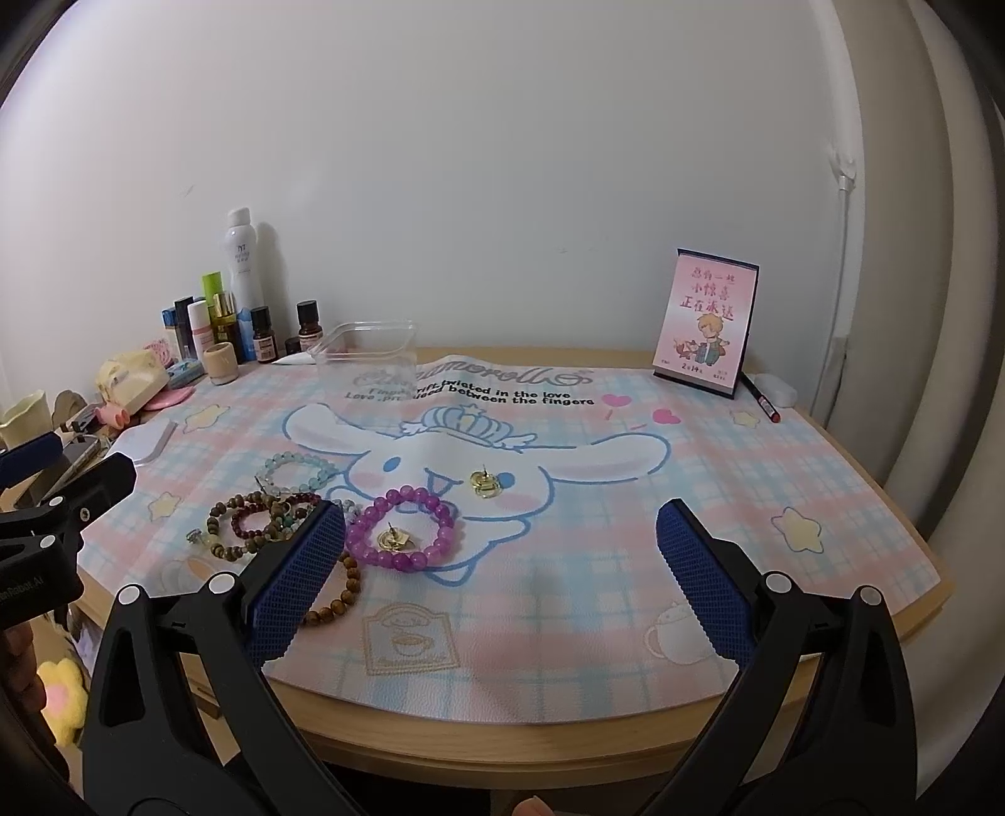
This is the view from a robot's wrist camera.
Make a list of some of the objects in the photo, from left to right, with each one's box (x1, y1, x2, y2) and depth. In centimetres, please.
- pink desk calendar: [79, 355, 940, 724], 18.3 cm
- small wooden cup: [204, 342, 239, 385], 41.8 cm
- white spray bottle: [224, 207, 265, 360], 44.0 cm
- small brown glass bottle: [251, 306, 278, 363], 49.1 cm
- light blue bead bracelet: [256, 451, 339, 495], 27.9 cm
- small brown glass bottle: [297, 300, 323, 352], 49.7 cm
- brown wooden bead bracelet: [301, 551, 361, 627], 16.5 cm
- purple bead bracelet: [346, 485, 455, 572], 20.8 cm
- gold earring: [377, 522, 411, 552], 21.2 cm
- gold earring: [470, 464, 502, 498], 27.0 cm
- pink desk calendar: [653, 250, 759, 397], 38.8 cm

